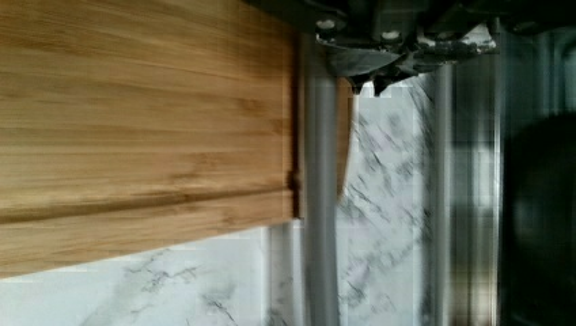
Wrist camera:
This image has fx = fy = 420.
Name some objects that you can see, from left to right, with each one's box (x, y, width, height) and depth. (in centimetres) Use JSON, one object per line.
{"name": "wooden cutting board", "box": [0, 0, 296, 277], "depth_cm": 13.6}
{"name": "metal rod", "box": [300, 35, 40, 291], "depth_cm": 18.1}
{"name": "metal rod", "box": [433, 65, 21, 261], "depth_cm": 34.2}

